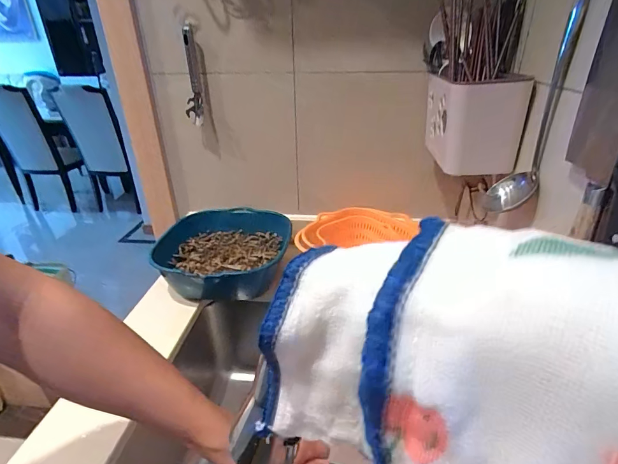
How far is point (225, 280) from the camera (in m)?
0.637
